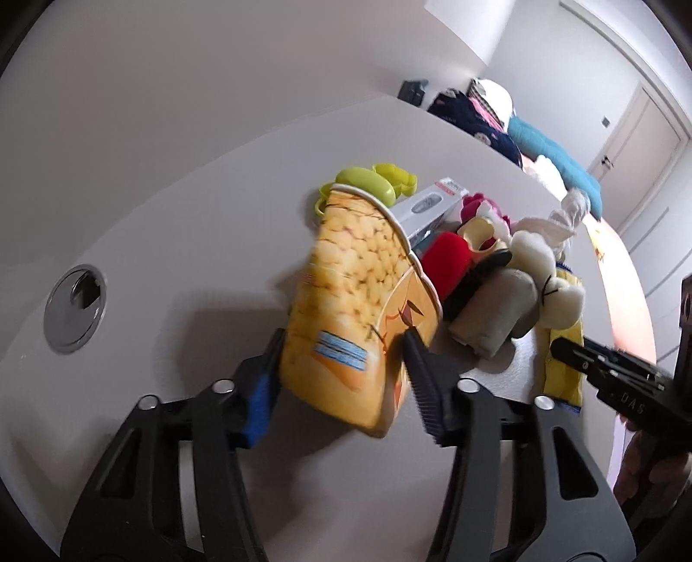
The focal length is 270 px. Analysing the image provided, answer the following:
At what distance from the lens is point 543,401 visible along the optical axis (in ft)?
0.200

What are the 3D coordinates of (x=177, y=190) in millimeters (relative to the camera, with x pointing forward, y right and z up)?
(178, -140, 69)

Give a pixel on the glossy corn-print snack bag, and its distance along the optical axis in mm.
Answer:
(359, 303), 95 mm

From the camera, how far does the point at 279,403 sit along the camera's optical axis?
0.116m

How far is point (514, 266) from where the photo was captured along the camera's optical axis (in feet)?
0.511

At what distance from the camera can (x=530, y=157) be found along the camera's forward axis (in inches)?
58.27

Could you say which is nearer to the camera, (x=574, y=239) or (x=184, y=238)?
(x=184, y=238)

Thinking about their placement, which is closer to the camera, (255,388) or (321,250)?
(255,388)

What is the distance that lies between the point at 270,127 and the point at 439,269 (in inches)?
9.15

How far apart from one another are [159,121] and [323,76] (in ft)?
0.700

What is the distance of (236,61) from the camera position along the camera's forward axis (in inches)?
6.01

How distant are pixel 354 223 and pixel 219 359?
94 millimetres

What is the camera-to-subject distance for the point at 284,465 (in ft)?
0.321

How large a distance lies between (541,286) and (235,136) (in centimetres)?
28.9

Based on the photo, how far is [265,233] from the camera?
0.570ft

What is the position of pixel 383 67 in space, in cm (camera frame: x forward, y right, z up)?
(35.9, 6.1, 36.2)

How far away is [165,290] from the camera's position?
132mm
